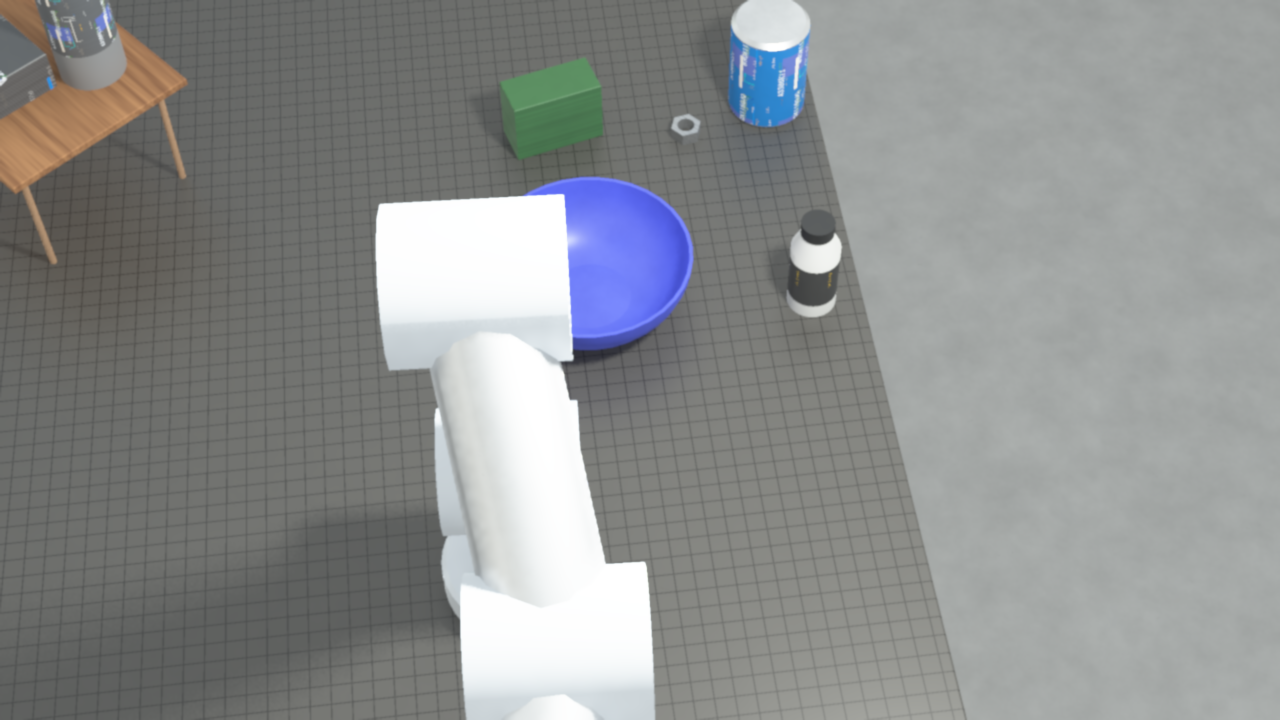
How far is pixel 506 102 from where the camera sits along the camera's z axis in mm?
1827

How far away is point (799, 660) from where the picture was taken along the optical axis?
1531mm

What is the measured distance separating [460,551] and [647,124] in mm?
529

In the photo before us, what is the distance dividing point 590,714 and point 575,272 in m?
0.75

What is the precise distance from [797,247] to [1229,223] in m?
1.15

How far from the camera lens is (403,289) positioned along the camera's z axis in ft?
3.50

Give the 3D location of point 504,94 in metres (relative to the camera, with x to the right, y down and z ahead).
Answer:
(-0.128, -0.250, 1.824)

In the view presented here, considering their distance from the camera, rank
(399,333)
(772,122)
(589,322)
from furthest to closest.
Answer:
(772,122)
(589,322)
(399,333)

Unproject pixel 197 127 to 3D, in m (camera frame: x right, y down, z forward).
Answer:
(-0.432, -0.227, 1.889)

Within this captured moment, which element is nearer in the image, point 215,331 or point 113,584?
point 113,584

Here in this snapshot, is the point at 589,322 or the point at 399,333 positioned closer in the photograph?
the point at 399,333

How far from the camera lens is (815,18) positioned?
2.87 m

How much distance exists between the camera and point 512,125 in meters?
1.83

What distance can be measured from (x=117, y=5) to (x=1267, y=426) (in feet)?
4.80

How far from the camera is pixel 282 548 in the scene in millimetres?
1598

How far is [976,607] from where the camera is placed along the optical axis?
89.34 inches

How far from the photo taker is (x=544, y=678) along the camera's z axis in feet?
3.50

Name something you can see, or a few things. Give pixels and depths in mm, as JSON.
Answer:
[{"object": "can", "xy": [768, 61], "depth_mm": 1807}, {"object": "box", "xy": [551, 108], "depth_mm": 1821}]
